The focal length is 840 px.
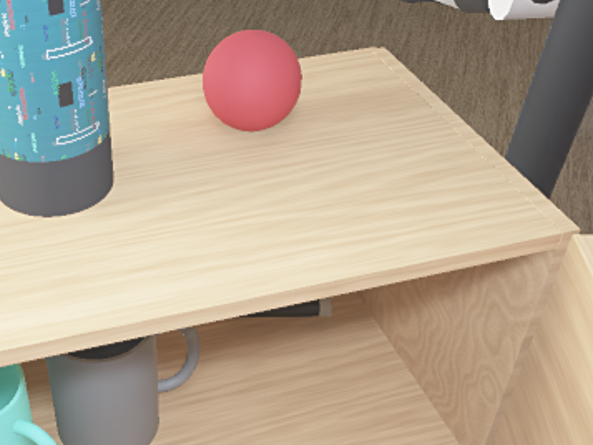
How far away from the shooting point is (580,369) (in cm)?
50.0

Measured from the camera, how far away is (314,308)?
0.762 m

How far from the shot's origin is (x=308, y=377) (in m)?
0.713

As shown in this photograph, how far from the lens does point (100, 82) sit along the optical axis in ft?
1.549

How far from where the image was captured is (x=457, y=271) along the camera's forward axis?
0.633 m

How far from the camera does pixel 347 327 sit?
2.513 ft
